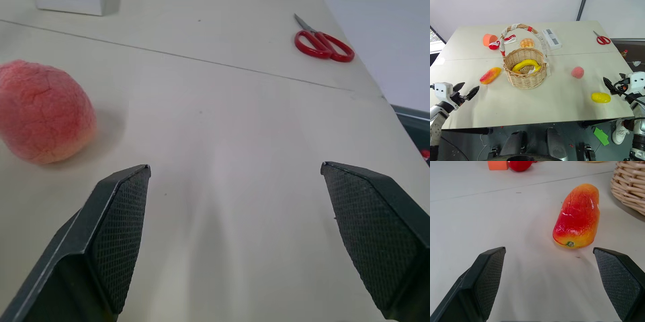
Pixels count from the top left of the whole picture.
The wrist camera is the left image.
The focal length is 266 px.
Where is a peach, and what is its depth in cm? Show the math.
Pixel: (43, 112)
Opposite edges: (48, 65), (48, 163)
Span in the image = 163 − 65 = 98 px
Physical span ≈ 6.1 cm
Distance = focal length × physical span ÷ span in the image = 266 × 6.1 ÷ 98 = 16.6 cm
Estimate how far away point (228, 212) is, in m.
0.170
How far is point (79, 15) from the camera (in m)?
0.318
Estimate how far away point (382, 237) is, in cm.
6.7
